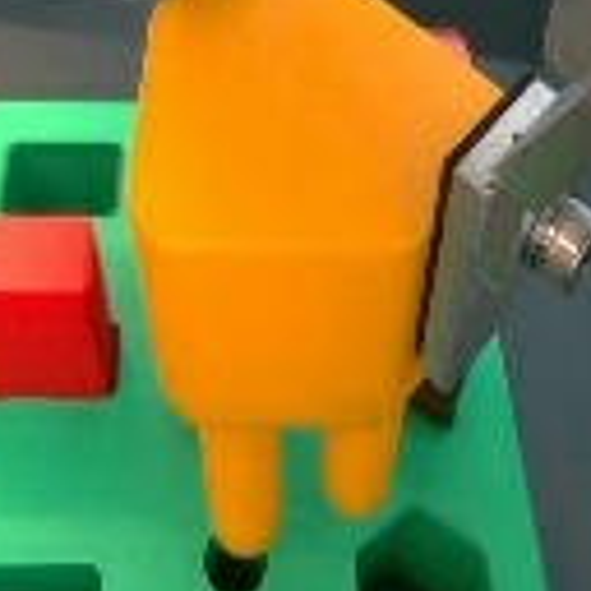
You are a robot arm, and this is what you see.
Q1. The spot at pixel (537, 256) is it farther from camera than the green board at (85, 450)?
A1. no

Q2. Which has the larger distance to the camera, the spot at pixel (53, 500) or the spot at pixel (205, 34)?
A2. That's the spot at pixel (53, 500).

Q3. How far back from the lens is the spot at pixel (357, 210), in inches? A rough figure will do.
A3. Around 4in.

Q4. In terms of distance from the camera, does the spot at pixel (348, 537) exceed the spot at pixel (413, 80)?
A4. yes

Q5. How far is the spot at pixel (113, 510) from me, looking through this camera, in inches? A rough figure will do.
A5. Depth: 10in.

